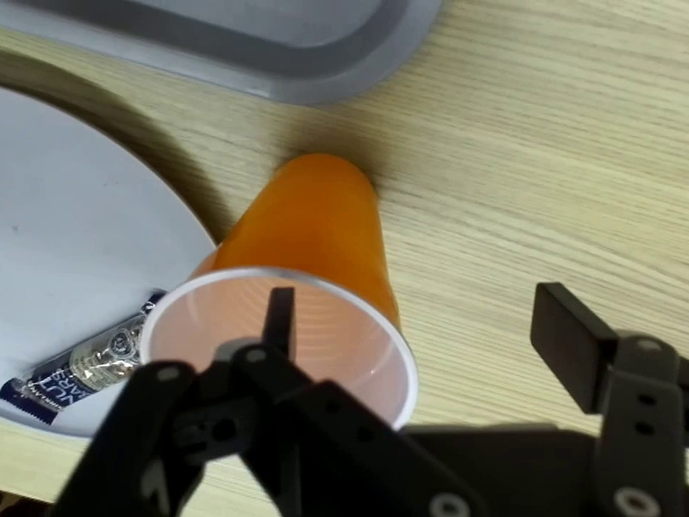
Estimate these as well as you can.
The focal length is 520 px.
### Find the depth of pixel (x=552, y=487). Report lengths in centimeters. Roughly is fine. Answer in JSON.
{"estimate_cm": 8}

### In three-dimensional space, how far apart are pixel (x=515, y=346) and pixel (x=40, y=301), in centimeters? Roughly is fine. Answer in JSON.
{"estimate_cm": 29}

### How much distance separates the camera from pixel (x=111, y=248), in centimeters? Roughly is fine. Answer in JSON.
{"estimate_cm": 29}

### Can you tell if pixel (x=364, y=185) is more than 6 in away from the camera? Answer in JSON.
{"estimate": true}

